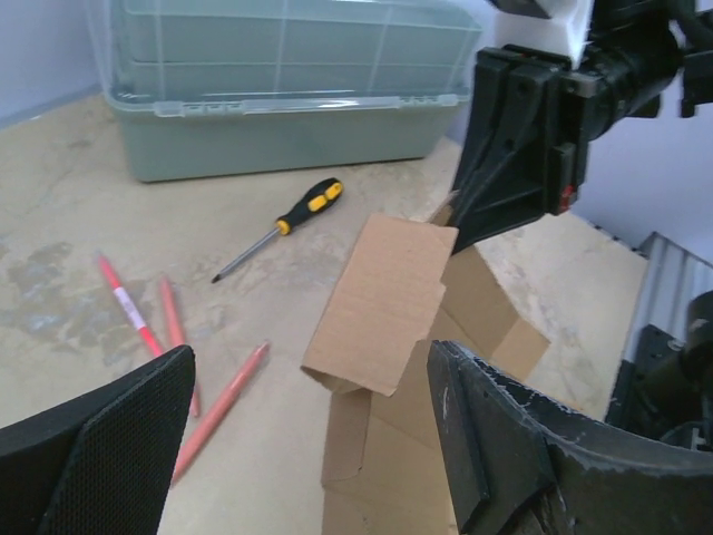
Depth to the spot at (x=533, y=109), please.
0.272 m
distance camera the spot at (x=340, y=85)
0.516 m
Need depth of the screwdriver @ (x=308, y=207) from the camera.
0.536 m
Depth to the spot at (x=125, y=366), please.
0.392 m
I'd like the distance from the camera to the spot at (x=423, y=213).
0.615 m
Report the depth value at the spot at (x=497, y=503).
0.100 m
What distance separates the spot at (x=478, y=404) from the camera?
0.114 m
